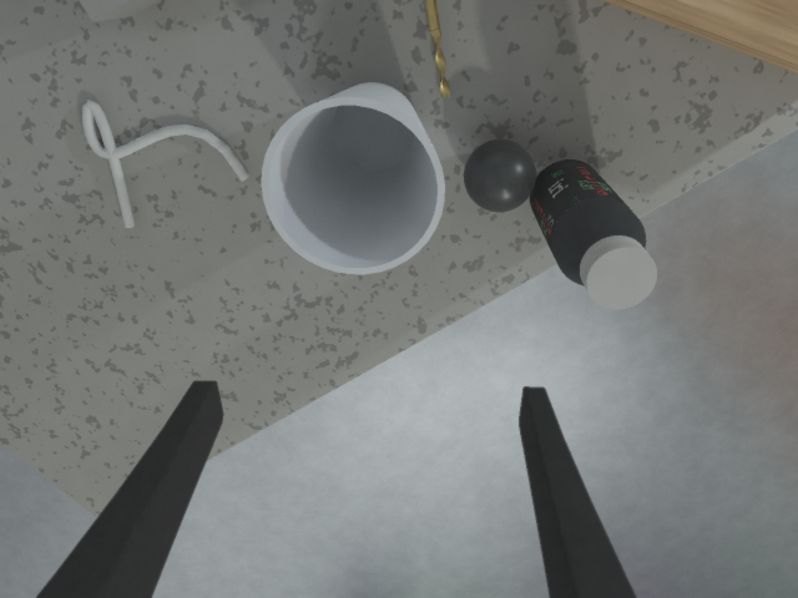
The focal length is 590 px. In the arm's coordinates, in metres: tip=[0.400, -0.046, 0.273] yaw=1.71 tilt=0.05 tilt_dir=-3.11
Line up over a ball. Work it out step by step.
Ball: pixel (499, 176)
Going straight down, the gripper lands at: (403, 135)
Offset right in the image ≈ 0.052 m
Offset up in the image ≈ -0.011 m
Image right, in the arm's axes = (cos(yaw), sin(yaw)) = (cos(1.71), sin(1.71)) = (-0.139, 0.990)
Image up, in the arm's axes = (-sin(yaw), cos(yaw)) = (-0.990, -0.139)
Move = offset right × image right + offset up × image up = 0.052 × (-0.139, 0.990) + (-0.011) × (-0.990, -0.139) = (0.004, 0.053) m
Target = tip + move = (0.400, -0.046) + (0.004, 0.053) = (0.404, 0.007) m
Distance to move = √(0.004² + 0.053²) = 0.053 m
Lined up before the move (within 0.02 m)? 0.053 ≥ 0.02, so no
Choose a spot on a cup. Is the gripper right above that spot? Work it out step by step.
Cup: pixel (354, 181)
Going straight down, the gripper lands at: (403, 135)
Offset right in the image ≈ -0.026 m
Offset up in the image ≈ -0.021 m
Image right, in the arm's axes = (cos(yaw), sin(yaw)) = (cos(1.71), sin(1.71)) = (-0.139, 0.990)
Image up, in the arm's axes = (-sin(yaw), cos(yaw)) = (-0.990, -0.139)
Move = offset right × image right + offset up × image up = -0.026 × (-0.139, 0.990) + (-0.021) × (-0.990, -0.139) = (0.024, -0.023) m
Target = tip + move = (0.400, -0.046) + (0.024, -0.023) = (0.424, -0.069) m
Distance to move = √(0.024² + (-0.023)²) = 0.033 m
Lined up (within 0.02 m)? 0.033 ≥ 0.02, so no
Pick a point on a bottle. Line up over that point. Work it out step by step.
Bottle: pixel (592, 234)
Going straight down, the gripper lands at: (403, 135)
Offset right in the image ≈ 0.088 m
Offset up in the image ≈ -0.021 m
Image right, in the arm's axes = (cos(yaw), sin(yaw)) = (cos(1.71), sin(1.71)) = (-0.139, 0.990)
Image up, in the arm's axes = (-sin(yaw), cos(yaw)) = (-0.990, -0.139)
Move = offset right × image right + offset up × image up = 0.088 × (-0.139, 0.990) + (-0.021) × (-0.990, -0.139) = (0.009, 0.090) m
Target = tip + move = (0.400, -0.046) + (0.009, 0.090) = (0.409, 0.044) m
Distance to move = √(0.009² + 0.090²) = 0.090 m
Lined up before the move (within 0.02 m)? 0.090 ≥ 0.02, so no
